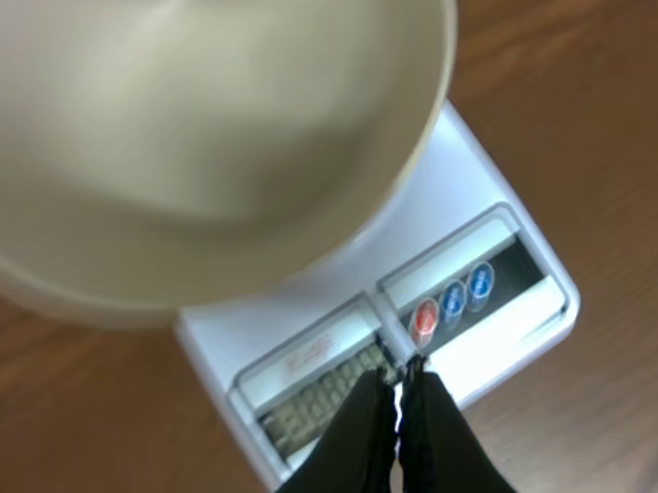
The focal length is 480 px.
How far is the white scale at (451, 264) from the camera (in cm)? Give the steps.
True size ≈ 15.7 cm
Edge pixels: (224, 417), (524, 208)
Size in pixels = sqrt((524 - 224)^2 + (417 - 208)^2) = 366 px
Distance = focal length * true size / size in pixels = 480 * 15.7 / 366 = 20.6 cm
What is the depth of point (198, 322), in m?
0.205
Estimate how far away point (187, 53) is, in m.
0.204
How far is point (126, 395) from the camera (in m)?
0.222
